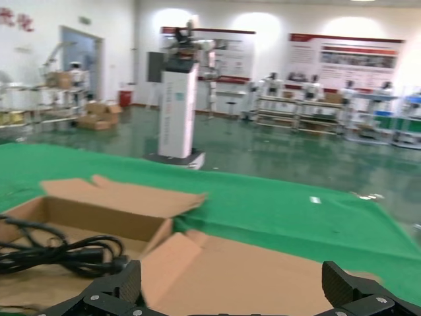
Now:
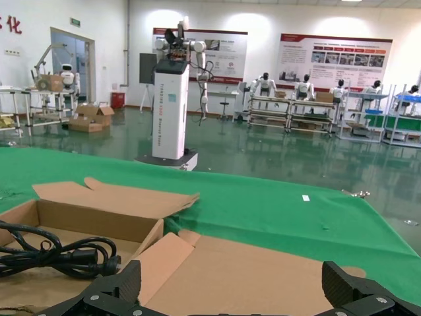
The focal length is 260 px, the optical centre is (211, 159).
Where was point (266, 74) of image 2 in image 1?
[273, 74]
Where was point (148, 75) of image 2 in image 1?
[155, 74]
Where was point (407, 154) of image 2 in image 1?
[416, 156]
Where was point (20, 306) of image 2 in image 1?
[26, 304]
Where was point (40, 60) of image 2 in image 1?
[49, 58]
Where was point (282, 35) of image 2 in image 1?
[291, 35]
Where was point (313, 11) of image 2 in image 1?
[322, 11]
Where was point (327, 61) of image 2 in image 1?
[336, 61]
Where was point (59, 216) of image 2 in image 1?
[66, 213]
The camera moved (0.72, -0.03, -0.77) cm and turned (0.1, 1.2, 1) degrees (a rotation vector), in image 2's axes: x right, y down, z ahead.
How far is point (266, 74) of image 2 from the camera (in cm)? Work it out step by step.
Match in image 1: (273, 74)
Lens distortion: small
Without the rotation = (273, 74) rotated by (-0.1, -1.2, -1) degrees = (266, 74)
Disparity in x = 266 - 266 = 0 px, too small to triangulate
Depth ≈ 603.8 cm
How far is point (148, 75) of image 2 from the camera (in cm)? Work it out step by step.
Match in image 1: (155, 74)
Lens distortion: small
Without the rotation = (155, 74) rotated by (-0.1, -1.2, -1) degrees = (148, 75)
Disparity in x = 148 - 148 = 0 px, too small to triangulate
Depth ≈ 638.6 cm
